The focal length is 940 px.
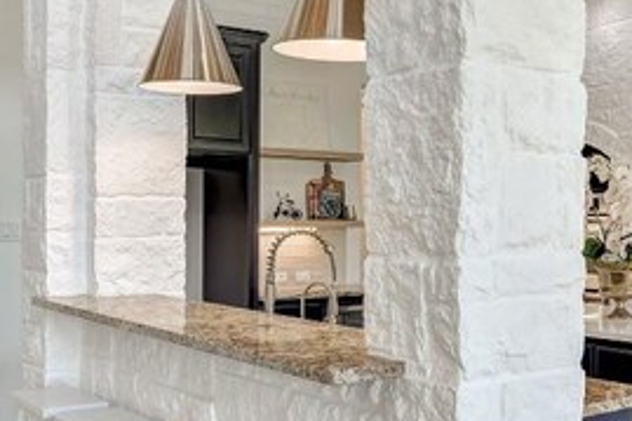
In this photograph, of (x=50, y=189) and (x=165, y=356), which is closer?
(x=165, y=356)

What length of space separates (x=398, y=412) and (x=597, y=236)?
2366 mm

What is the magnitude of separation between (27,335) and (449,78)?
2.63m

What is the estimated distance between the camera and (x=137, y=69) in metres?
3.71

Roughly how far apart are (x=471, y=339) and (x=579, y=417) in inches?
14.9

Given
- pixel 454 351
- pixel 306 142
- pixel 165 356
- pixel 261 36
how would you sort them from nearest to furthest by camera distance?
1. pixel 454 351
2. pixel 165 356
3. pixel 261 36
4. pixel 306 142

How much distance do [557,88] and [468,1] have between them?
29 cm

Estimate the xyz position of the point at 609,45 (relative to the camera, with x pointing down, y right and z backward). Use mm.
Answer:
(-1111, 1962, -6090)

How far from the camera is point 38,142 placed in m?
3.85

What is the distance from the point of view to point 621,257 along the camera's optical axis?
397cm

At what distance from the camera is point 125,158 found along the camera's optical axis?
3.71 metres

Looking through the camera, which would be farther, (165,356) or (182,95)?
(182,95)

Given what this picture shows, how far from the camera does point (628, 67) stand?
5952 millimetres

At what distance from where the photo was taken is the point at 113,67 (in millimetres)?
3677

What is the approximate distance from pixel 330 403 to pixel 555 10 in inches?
40.2

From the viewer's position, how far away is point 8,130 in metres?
5.24

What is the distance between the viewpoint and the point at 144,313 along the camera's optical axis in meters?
3.11

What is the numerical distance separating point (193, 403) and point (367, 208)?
117 cm

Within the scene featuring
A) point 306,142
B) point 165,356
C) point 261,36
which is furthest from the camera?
point 306,142

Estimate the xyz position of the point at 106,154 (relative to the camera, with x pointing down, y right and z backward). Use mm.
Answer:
(-207, -755, -3683)

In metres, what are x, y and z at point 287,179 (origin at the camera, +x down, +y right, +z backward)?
(-0.21, -0.17, -6.52)

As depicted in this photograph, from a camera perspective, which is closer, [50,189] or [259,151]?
[50,189]

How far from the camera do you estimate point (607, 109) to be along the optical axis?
240 inches
